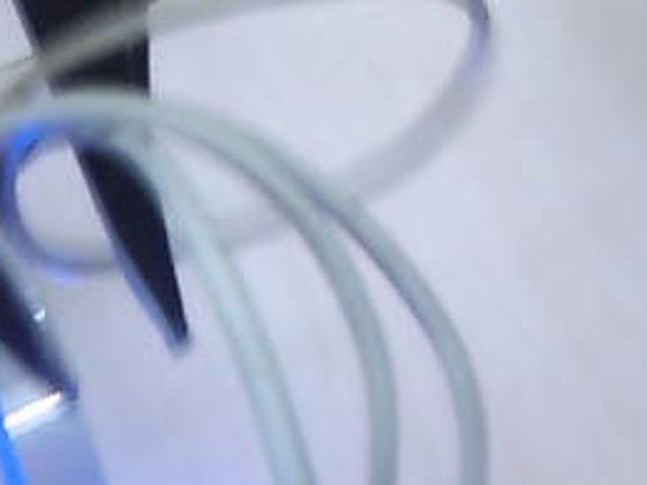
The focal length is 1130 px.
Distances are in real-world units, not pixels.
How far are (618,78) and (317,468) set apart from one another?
0.699 feet

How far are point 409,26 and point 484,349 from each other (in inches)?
6.40

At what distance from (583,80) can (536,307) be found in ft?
0.358

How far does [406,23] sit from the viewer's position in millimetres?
526

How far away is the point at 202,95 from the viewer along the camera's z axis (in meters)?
0.534

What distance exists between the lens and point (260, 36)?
21.29 inches

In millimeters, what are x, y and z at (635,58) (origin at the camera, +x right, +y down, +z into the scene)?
(139, -82, 492)

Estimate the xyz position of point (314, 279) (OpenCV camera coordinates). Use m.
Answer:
(-0.004, 0.016, 0.483)

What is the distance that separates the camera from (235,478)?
1.494ft

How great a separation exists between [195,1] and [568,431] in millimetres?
275

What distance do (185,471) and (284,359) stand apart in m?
0.059

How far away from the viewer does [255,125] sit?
522mm

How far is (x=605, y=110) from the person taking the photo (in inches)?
19.08

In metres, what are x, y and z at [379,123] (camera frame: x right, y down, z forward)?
(0.025, -0.054, 0.507)

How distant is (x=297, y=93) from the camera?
52.3 centimetres

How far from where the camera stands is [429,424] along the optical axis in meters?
0.447

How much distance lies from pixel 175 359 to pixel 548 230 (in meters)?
0.165

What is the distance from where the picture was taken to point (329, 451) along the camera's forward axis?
1.481 feet
